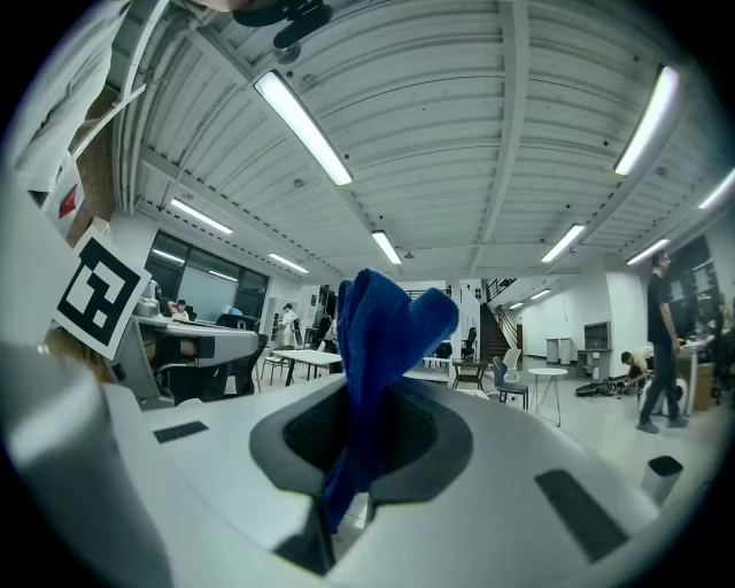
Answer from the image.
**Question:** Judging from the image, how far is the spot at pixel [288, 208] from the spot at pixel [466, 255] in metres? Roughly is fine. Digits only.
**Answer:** 3.6

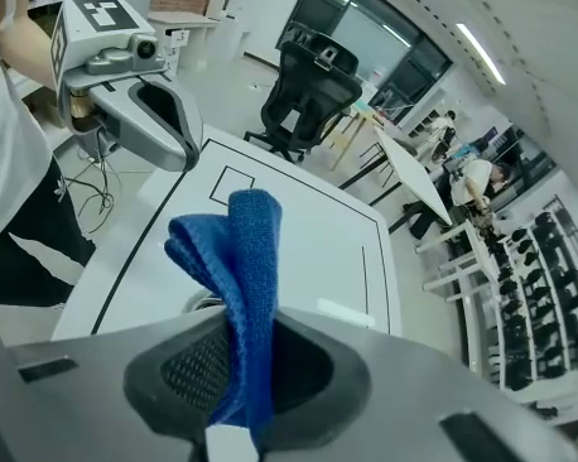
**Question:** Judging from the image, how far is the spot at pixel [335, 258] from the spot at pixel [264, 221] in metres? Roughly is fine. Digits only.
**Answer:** 0.3

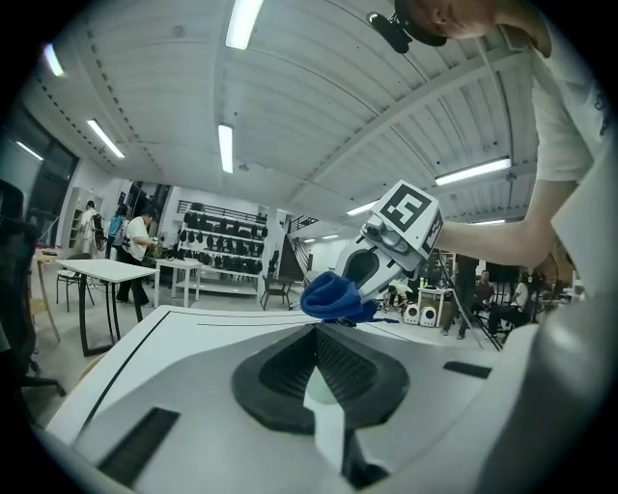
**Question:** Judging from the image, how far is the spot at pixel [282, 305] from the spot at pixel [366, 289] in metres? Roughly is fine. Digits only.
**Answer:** 3.2

